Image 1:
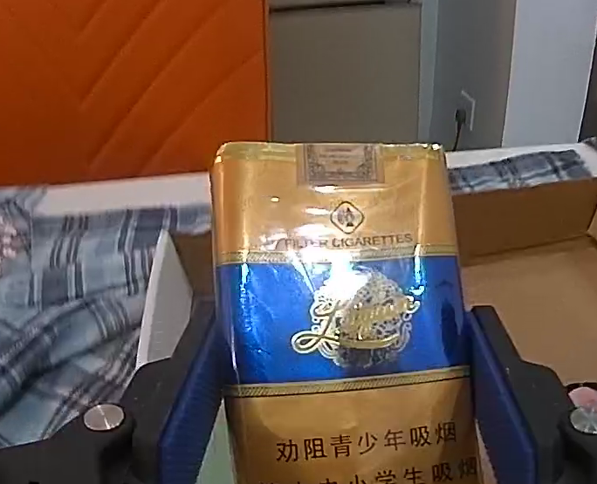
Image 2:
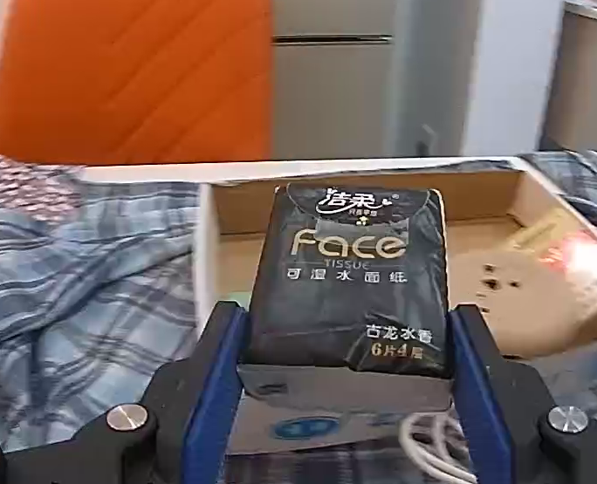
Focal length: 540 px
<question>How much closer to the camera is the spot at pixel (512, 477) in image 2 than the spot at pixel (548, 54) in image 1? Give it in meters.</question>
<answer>1.015 m</answer>
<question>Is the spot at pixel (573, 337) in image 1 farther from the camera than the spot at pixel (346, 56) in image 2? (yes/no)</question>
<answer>no</answer>
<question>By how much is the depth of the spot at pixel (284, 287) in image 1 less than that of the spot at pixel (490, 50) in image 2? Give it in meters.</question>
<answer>1.077 m</answer>
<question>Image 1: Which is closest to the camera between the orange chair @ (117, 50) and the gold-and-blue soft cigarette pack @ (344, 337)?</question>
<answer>the gold-and-blue soft cigarette pack</answer>
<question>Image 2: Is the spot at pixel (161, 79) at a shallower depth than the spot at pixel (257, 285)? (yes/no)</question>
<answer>no</answer>
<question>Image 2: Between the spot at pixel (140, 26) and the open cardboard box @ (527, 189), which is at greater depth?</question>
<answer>the spot at pixel (140, 26)</answer>
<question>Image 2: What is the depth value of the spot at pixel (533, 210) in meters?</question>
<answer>around 0.373 m</answer>
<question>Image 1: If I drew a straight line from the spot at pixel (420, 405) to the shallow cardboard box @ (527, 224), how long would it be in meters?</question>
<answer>around 0.199 m</answer>
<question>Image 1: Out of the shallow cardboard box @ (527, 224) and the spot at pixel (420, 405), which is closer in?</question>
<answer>the spot at pixel (420, 405)</answer>
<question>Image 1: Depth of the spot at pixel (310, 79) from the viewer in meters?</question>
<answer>around 0.981 m</answer>
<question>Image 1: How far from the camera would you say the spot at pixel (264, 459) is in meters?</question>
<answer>around 0.101 m</answer>
